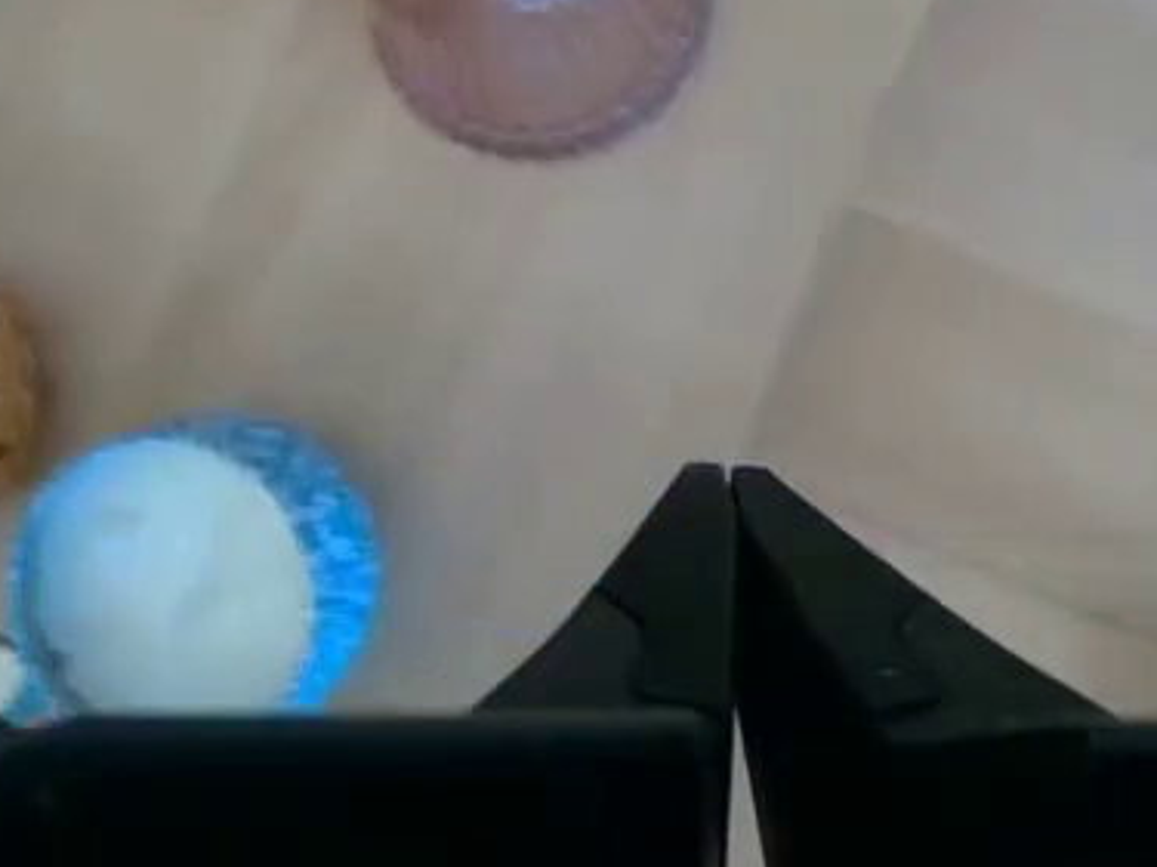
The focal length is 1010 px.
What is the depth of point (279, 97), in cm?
20.9
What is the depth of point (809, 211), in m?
0.197
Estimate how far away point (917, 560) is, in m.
0.337
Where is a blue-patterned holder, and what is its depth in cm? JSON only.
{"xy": [263, 442], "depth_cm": 17.9}
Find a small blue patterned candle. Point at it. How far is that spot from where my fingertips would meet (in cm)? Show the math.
Where the fingertips would meet: at (737, 511), depth: about 10.9 cm
Small blue patterned candle: at (195, 547), depth: about 18.0 cm
Ahead = object depth - fingertip depth = 18.0 - 10.9 = 7.1 cm
Right of the fingertips: about -9.0 cm
Down from the fingertips: about 1.9 cm
Total distance = sqrt(ahead^2 + right^2 + down^2) = sqrt(7.1^2 + (-9.0)^2 + 1.9^2) = 11.6 cm
